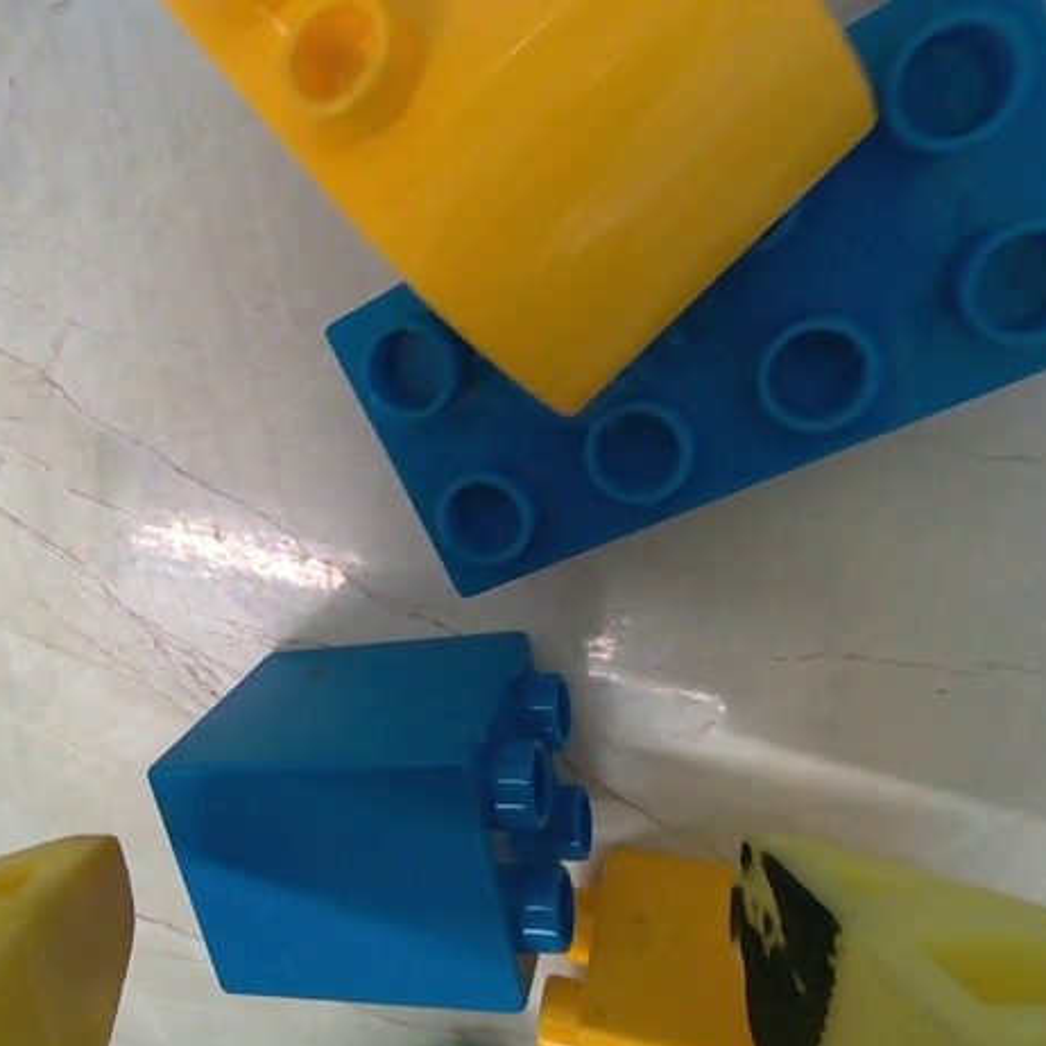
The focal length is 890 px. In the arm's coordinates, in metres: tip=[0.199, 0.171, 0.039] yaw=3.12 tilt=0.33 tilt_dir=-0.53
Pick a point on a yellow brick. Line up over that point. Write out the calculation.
Yellow brick: at (664, 974)
Going straight down, the gripper lands at: (435, 868)
Error right in the image ~ 0.024 m
Error up in the image ~ -0.018 m
Image right, in the arm's axes = (cos(yaw), sin(yaw)) = (cos(3.12), sin(3.12)) = (-1.000, 0.022)
Image up, in the arm's axes = (-sin(yaw), cos(yaw)) = (-0.022, -1.000)
Move = error right * image right + error up * image up = 0.024 * (-1.000, 0.022) + (-0.018) * (-0.022, -1.000) = (-0.024, 0.019) m
Goal = tip + move = (0.199, 0.171) + (-0.024, 0.019) = (0.175, 0.190) m
Distance to move = sqrt((-0.024)**2 + 0.019**2) = 0.031 m
Lined up before the move (within 0.02 m)? 0.031 >= 0.02, so no
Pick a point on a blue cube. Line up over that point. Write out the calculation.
Blue cube: at (358, 827)
Going straight down, the gripper lands at: (435, 868)
Error right in the image ~ -0.008 m
Error up in the image ~ 0.003 m
Image right, in the arm's axes = (cos(yaw), sin(yaw)) = (cos(3.12), sin(3.12)) = (-1.000, 0.022)
Image up, in the arm's axes = (-sin(yaw), cos(yaw)) = (-0.022, -1.000)
Move = error right * image right + error up * image up = -0.008 * (-1.000, 0.022) + 0.003 * (-0.022, -1.000) = (0.008, -0.003) m
Goal = tip + move = (0.199, 0.171) + (0.008, -0.003) = (0.207, 0.168) m
Distance to move = sqrt(0.008**2 + (-0.003)**2) = 0.009 m
Lined up before the move (within 0.02 m)? 0.009 < 0.02, so yes
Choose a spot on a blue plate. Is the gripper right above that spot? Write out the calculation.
Blue plate: at (766, 340)
Going straight down, the gripper lands at: (435, 868)
Error right in the image ~ 0.029 m
Error up in the image ~ 0.055 m
Image right, in the arm's axes = (cos(yaw), sin(yaw)) = (cos(3.12), sin(3.12)) = (-1.000, 0.022)
Image up, in the arm's axes = (-sin(yaw), cos(yaw)) = (-0.022, -1.000)
Move = error right * image right + error up * image up = 0.029 * (-1.000, 0.022) + 0.055 * (-0.022, -1.000) = (-0.030, -0.054) m
Goal = tip + move = (0.199, 0.171) + (-0.030, -0.054) = (0.169, 0.117) m
Distance to move = sqrt((-0.030)**2 + (-0.054)**2) = 0.062 m
Lined up (within 0.02 m)? 0.062 >= 0.02, so no
